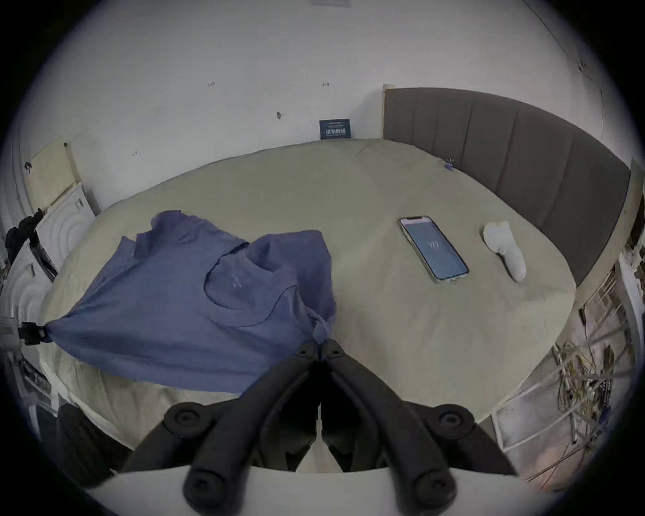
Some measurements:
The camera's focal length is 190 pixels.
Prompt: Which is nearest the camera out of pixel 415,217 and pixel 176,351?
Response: pixel 176,351

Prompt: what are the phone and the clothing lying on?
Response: they're lying on a bed with a plain pale greenish-beige cover.

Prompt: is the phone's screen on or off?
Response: the phone's screen is lit up.

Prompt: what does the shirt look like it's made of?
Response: it looks like it's made of soft fabric.

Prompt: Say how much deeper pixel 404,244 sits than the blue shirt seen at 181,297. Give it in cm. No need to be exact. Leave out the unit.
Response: 8

